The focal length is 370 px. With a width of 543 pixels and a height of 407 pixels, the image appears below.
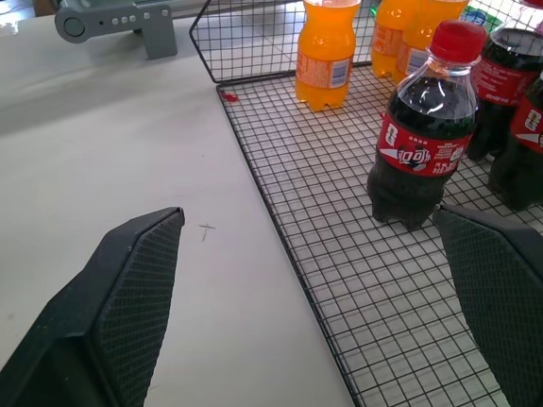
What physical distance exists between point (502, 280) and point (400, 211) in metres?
0.241

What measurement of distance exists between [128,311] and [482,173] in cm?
38.0

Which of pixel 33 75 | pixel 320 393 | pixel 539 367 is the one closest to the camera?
pixel 539 367

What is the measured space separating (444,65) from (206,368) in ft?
0.798

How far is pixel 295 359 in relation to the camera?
239 mm

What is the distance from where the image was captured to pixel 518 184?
31.2cm

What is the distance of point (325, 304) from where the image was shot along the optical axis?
266 mm

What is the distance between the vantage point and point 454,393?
0.740 feet

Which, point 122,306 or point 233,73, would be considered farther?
point 233,73

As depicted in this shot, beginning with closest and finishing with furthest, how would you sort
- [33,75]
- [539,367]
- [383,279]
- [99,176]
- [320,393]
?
1. [539,367]
2. [320,393]
3. [383,279]
4. [99,176]
5. [33,75]

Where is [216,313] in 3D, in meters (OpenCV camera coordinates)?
(-0.038, 0.076, 0.260)

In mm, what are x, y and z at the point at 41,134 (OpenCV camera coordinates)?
(-246, -74, 397)

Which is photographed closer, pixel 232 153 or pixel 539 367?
pixel 539 367

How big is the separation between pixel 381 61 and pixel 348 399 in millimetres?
404

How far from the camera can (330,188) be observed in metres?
0.350

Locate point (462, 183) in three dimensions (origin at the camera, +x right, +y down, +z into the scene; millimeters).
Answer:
(183, -19, 353)

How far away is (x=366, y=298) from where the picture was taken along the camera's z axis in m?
0.270

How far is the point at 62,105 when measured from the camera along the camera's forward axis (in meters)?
0.435

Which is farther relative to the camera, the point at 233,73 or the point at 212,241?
the point at 233,73

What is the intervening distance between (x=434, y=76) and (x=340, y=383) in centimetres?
20.4

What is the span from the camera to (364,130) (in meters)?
0.415

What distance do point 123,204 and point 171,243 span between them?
0.849 ft

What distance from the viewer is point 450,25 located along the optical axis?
0.226 m
